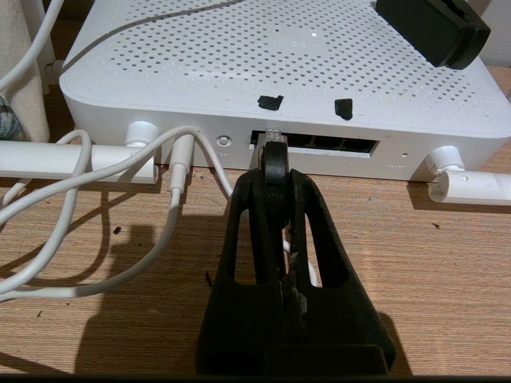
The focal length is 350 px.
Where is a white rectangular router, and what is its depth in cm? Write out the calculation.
Position in the image: (171, 71)
Endpoints: (64, 68), (505, 97)
Size in the image = sqrt((505 - 64)**2 + (97 - 68)**2) = 442 px
Physical size ~ 19.7 cm
Depth = focal length * physical size / size in the image = 350 * 19.7 / 442 = 15.6 cm
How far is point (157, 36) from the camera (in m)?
0.16
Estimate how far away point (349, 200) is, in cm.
16.2
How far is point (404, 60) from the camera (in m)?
0.17
